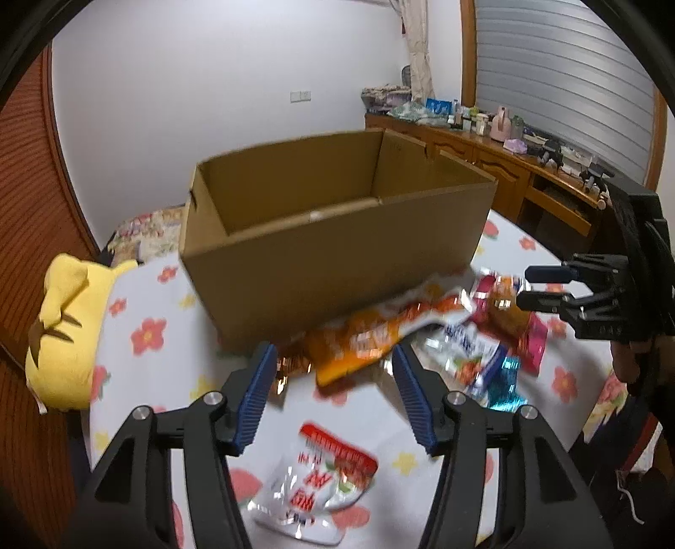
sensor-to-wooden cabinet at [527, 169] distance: 93.2cm.
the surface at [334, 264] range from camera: 20.0cm.
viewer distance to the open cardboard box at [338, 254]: 19.4cm.
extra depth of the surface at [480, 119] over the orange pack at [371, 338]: 105.0cm.
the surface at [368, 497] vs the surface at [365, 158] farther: The surface at [365, 158].
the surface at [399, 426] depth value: 17.7cm.
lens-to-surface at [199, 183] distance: 27.2cm.
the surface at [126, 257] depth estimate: 77.3cm.
